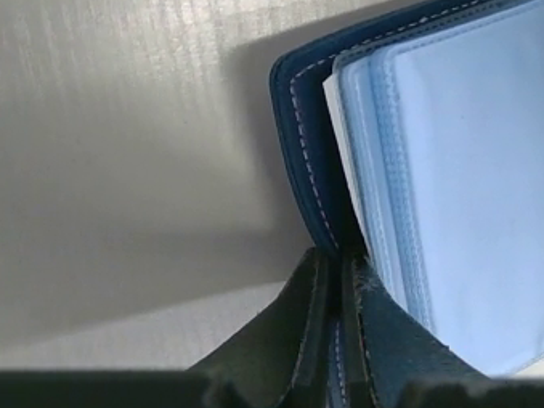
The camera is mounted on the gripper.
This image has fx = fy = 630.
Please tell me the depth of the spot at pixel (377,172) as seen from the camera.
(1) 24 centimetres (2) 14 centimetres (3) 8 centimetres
(2)
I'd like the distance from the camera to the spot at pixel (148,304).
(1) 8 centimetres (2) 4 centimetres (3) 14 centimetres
(3)
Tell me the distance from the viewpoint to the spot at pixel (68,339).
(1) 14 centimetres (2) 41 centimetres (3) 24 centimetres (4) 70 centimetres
(1)
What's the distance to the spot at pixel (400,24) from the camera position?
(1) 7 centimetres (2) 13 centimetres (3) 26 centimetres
(2)
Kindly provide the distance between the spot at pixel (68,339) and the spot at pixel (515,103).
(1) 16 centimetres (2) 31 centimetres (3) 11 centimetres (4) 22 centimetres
(3)
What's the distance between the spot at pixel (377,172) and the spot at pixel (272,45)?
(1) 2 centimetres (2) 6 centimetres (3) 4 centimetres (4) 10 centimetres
(3)
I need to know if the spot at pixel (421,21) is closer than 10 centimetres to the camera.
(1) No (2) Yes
(1)
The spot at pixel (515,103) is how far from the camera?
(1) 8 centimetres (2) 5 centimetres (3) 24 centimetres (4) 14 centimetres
(4)
